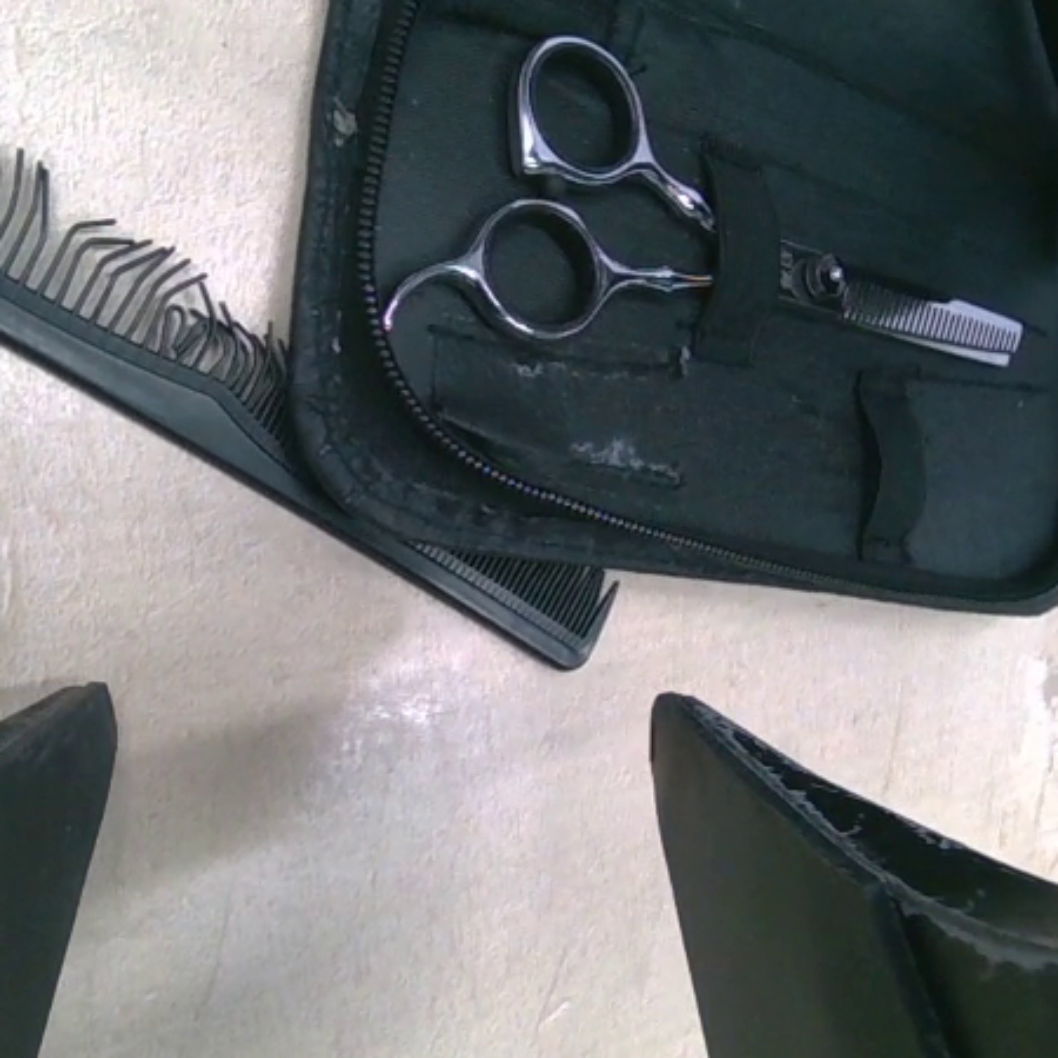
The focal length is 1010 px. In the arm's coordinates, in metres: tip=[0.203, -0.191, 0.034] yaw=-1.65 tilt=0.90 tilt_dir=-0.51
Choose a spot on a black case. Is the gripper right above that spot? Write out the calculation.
Black case: pixel (730, 443)
Going straight down, the gripper lands at: (312, 683)
Gap right in the image ≈ 0.083 m
Gap up in the image ≈ 0.043 m
Image right, in the arm's axes = (cos(yaw), sin(yaw)) = (cos(-1.65), sin(-1.65)) = (-0.079, -0.997)
Image up, in the arm's axes = (-sin(yaw), cos(yaw)) = (0.997, -0.079)
Move = gap right * image right + gap up * image up = 0.083 * (-0.079, -0.997) + 0.043 * (0.997, -0.079) = (0.036, -0.086) m
Goal = tip + move = (0.203, -0.191) + (0.036, -0.086) = (0.239, -0.277) m
Length of the move = sqrt(0.036^2 + (-0.086)^2) = 0.093 m
Lined up (within 0.02 m)? 0.093 >= 0.02, so no
